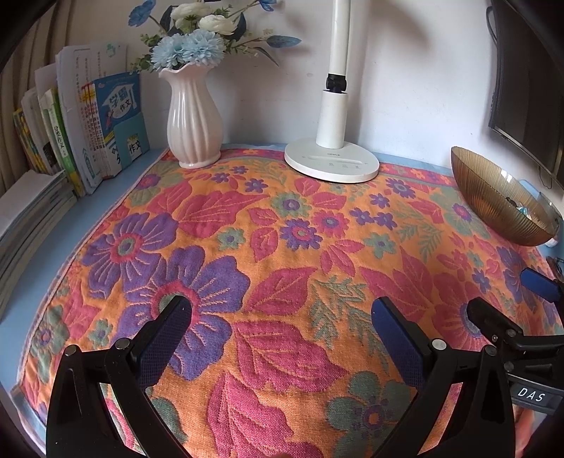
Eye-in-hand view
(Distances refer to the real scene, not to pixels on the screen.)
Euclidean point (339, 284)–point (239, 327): 83 millimeters
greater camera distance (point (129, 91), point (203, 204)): point (129, 91)
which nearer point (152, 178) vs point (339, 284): point (339, 284)
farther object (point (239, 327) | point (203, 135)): point (203, 135)
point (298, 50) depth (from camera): 296 millimeters
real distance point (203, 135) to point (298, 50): 249 millimeters
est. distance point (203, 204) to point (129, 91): 362 millimeters
